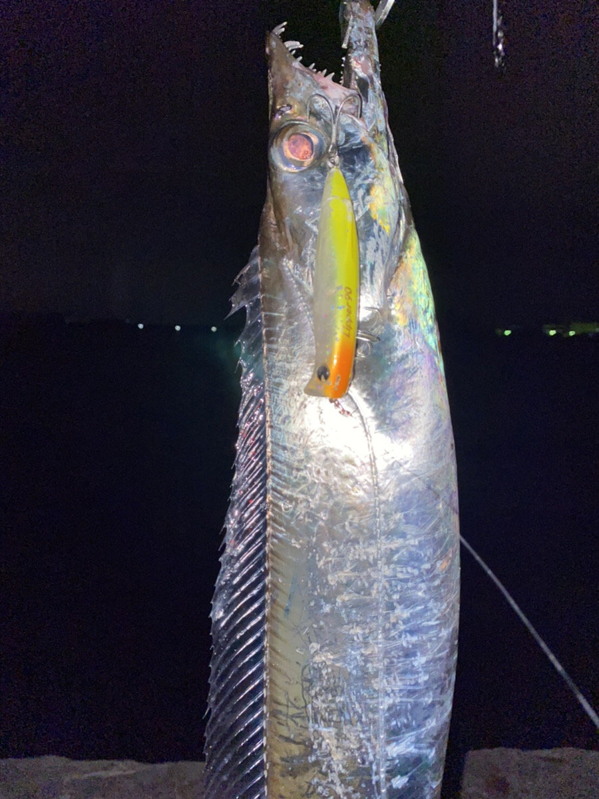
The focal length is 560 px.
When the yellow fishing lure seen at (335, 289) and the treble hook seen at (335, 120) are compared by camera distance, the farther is the treble hook.
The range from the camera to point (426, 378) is 18.6 centimetres.
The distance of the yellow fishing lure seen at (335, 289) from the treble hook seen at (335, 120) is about 6.9 centimetres.
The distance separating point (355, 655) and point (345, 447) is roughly 6.9 centimetres.
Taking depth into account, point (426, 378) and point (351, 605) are 8.0 centimetres apart.
